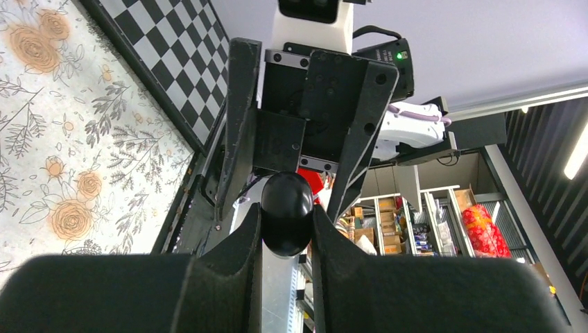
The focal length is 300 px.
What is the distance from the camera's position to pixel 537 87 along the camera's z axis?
2.540ft

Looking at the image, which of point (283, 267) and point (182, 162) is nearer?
point (182, 162)

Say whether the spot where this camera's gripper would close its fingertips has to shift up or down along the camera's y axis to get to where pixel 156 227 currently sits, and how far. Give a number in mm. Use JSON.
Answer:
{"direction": "down", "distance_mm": 60}

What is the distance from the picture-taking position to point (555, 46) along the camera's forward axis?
0.691m

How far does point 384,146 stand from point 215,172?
0.997 feet

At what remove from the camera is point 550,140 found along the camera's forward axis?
3.437 meters

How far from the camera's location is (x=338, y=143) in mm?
238

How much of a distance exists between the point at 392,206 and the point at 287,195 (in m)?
4.450

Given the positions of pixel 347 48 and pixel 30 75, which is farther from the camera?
pixel 30 75

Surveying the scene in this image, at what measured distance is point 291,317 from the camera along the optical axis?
77.8 centimetres

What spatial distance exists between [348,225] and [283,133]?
3.951 metres

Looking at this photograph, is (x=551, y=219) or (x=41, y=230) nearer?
(x=41, y=230)

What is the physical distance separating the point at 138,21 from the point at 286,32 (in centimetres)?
29.9

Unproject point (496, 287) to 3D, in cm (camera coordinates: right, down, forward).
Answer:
(2.2, 1.3, 3.2)

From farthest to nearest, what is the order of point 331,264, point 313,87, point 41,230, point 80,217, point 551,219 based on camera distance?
point 551,219, point 80,217, point 41,230, point 313,87, point 331,264

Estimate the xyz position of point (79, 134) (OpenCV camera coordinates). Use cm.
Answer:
(-23.3, -3.7, 31.8)

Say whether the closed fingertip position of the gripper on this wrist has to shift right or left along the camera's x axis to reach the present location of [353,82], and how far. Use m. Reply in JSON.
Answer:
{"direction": "right", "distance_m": 0.043}

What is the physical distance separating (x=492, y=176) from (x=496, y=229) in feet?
3.090

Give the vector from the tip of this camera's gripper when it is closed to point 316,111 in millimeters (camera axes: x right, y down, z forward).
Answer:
(18, -62, 70)

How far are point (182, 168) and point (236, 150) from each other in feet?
1.024

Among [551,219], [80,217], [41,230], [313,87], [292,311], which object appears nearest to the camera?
[313,87]

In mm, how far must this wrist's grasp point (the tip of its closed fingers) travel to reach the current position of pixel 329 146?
104

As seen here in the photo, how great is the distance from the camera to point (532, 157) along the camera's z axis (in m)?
3.808

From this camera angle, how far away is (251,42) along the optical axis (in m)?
0.197

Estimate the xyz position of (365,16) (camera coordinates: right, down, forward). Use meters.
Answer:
(0.158, -0.342, 0.664)

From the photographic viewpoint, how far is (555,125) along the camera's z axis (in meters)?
3.338

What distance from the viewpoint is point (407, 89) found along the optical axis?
280 millimetres
